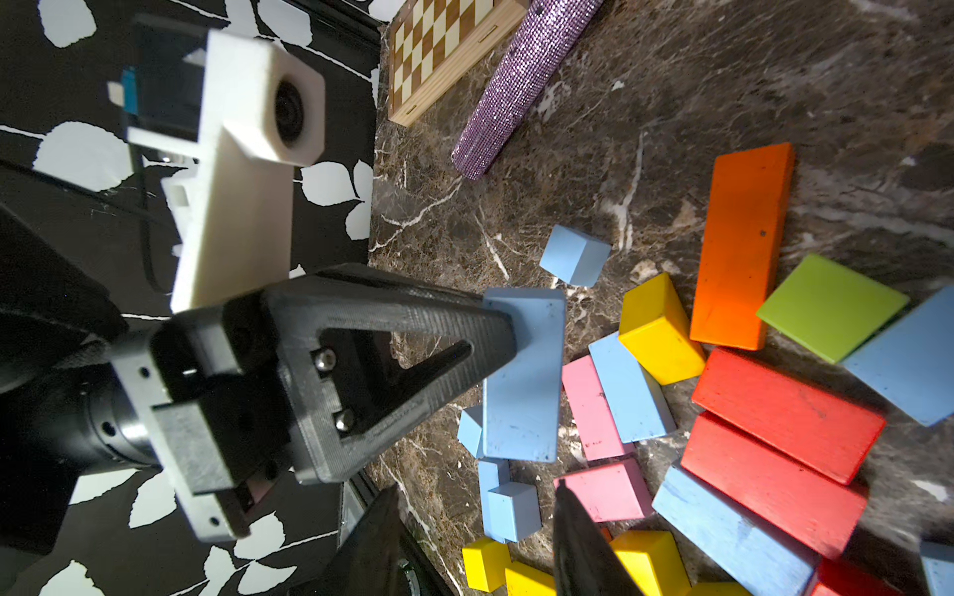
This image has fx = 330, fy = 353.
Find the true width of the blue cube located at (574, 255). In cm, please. 4.1 cm
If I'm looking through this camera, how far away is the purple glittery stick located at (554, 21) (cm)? 23.2 cm
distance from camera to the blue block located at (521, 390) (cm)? 10.9 cm
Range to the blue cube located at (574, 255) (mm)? 221 mm
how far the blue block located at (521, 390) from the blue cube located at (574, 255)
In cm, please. 13.5 cm
